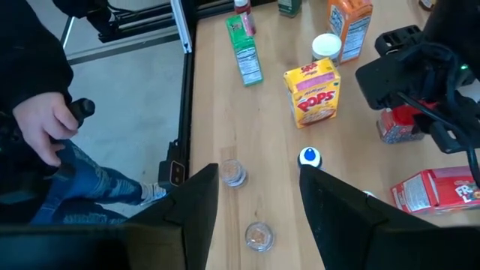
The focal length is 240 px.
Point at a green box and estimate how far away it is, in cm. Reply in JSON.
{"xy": [242, 40], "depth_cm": 40.9}
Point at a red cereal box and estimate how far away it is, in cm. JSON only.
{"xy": [439, 191], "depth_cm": 25.4}
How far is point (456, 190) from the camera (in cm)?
25.0
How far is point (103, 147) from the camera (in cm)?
163.1
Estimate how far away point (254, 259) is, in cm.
38.4
